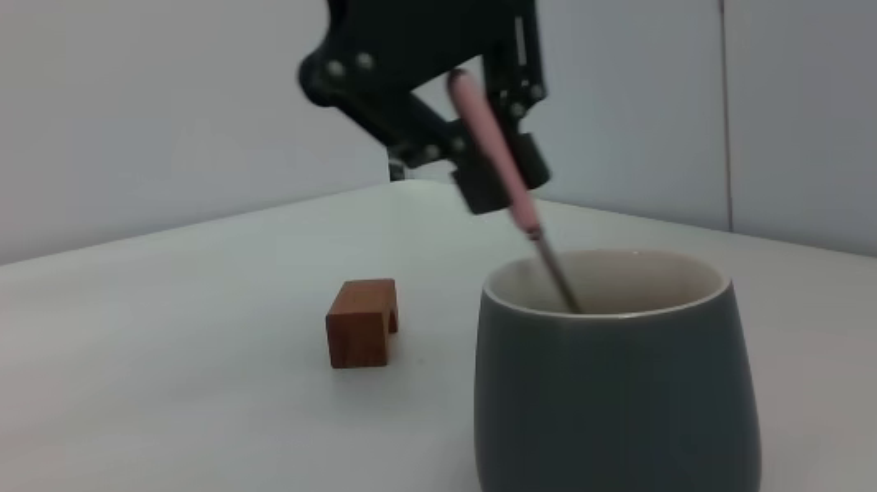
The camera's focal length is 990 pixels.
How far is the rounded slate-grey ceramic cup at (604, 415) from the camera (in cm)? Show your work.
Real span ≈ 8.7 cm
Edge pixels: (476, 415), (756, 415)
Apparent span = 756 − 476 = 280 px
Distance from the camera = focal length × real span / apparent span = 990 × 8.7 / 280 = 30.8 cm
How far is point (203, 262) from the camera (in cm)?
77.7
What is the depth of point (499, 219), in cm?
82.8
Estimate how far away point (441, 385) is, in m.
0.487
